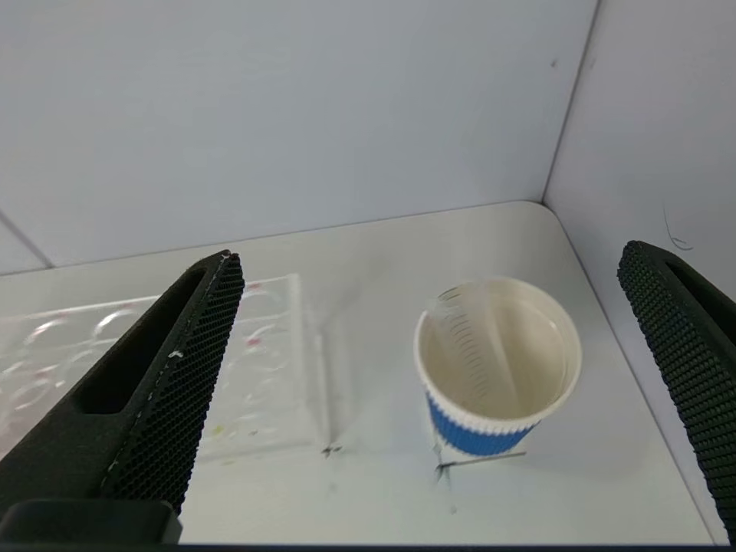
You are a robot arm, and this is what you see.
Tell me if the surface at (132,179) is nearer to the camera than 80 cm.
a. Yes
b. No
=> a
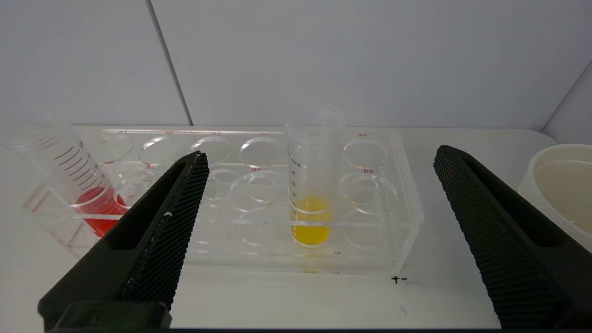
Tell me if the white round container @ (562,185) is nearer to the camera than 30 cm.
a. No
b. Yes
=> b
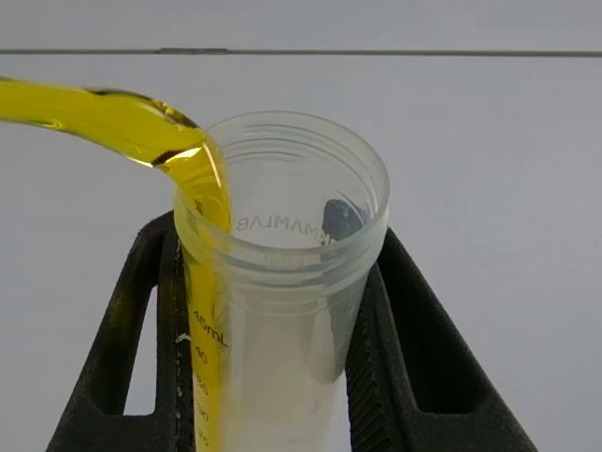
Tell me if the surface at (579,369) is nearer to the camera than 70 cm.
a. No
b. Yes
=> b
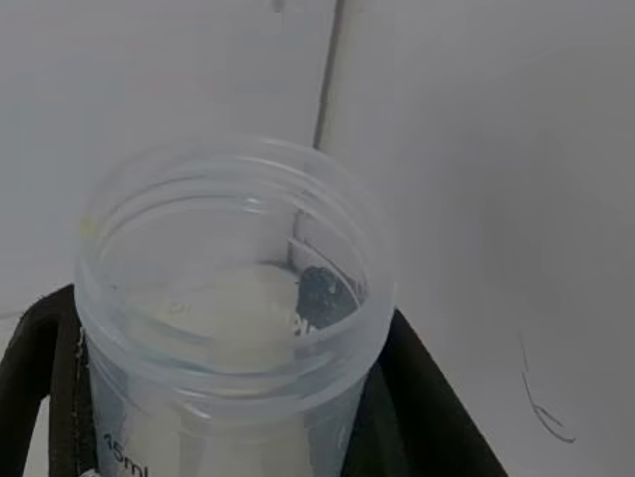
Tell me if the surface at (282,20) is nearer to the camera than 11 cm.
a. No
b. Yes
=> a
